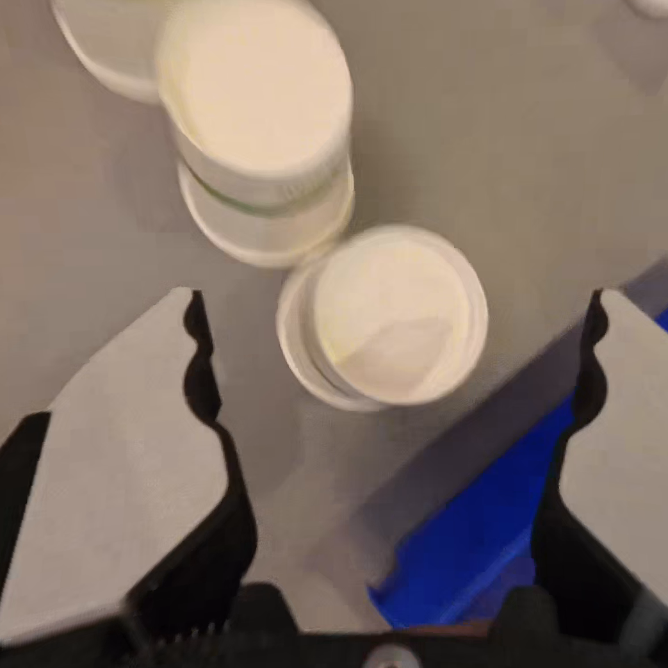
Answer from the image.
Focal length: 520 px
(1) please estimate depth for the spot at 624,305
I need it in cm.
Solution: 11 cm
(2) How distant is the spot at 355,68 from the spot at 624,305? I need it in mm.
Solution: 237 mm
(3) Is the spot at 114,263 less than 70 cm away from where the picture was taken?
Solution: Yes
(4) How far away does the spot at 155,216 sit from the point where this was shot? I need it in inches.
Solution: 11 in
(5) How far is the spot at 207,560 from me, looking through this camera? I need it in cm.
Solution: 7 cm
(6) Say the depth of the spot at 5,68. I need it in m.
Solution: 0.27 m
